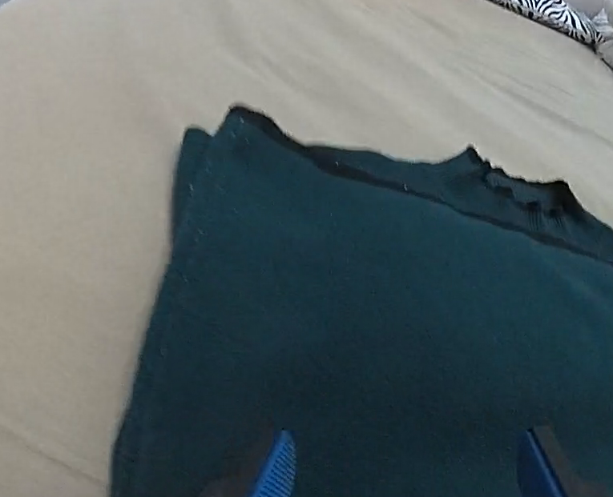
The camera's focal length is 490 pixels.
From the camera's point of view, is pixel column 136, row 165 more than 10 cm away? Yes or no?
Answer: yes
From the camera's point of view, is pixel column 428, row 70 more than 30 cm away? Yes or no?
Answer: yes
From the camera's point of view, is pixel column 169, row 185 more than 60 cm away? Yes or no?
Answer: no
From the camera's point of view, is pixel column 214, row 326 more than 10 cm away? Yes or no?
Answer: yes
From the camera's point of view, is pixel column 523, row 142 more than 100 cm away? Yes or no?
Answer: no
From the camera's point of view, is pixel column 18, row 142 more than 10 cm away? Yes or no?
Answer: yes
